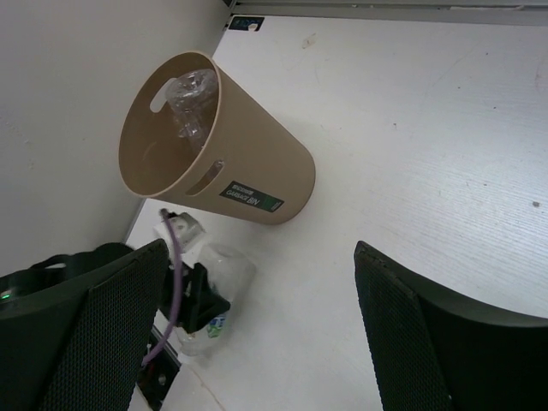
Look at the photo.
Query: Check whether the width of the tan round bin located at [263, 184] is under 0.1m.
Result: no
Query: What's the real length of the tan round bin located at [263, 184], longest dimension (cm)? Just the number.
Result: 27.6
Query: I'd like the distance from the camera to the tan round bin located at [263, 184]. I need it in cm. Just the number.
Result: 44.9
